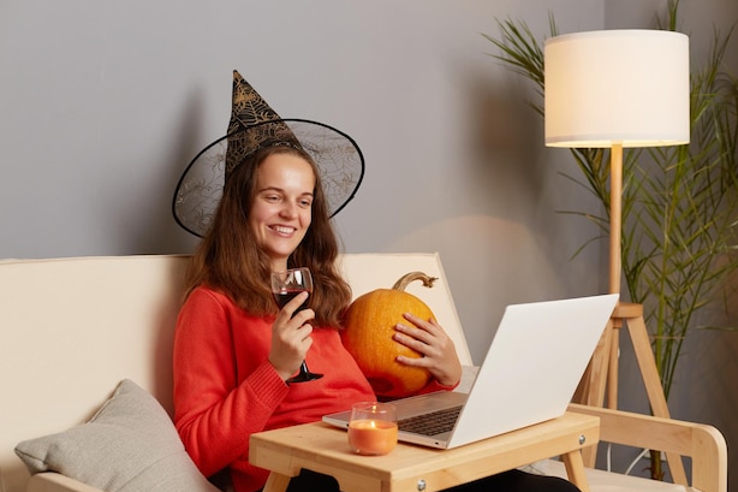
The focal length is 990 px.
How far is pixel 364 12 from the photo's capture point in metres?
2.83

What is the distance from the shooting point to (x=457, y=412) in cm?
168

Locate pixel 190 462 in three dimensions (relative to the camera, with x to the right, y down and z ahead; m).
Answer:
(-0.30, 0.37, 1.69)

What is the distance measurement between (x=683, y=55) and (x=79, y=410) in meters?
1.94

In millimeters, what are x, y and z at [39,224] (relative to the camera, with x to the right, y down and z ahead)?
(-685, -45, 2057)

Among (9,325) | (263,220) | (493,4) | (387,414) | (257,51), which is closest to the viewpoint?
(387,414)

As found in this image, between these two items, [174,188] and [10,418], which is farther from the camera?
[174,188]

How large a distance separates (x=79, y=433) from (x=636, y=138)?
1769 mm

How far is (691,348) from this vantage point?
352 cm

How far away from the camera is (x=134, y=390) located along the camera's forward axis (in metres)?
1.78

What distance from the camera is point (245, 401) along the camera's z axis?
1.73 metres

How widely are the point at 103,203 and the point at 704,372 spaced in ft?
7.47

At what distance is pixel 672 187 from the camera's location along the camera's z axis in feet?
11.4

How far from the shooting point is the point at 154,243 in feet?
7.49

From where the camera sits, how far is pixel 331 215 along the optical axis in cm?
225

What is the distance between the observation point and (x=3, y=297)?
1.69 metres

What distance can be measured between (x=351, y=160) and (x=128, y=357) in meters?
0.71

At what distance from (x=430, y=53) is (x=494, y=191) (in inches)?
21.5

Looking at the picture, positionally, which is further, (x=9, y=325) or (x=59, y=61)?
(x=59, y=61)

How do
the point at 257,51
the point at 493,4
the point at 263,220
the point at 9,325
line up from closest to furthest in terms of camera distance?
1. the point at 9,325
2. the point at 263,220
3. the point at 257,51
4. the point at 493,4

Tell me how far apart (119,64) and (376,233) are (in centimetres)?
98

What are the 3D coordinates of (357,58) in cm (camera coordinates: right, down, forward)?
(-3, -53, 281)

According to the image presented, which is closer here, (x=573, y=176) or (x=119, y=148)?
(x=119, y=148)
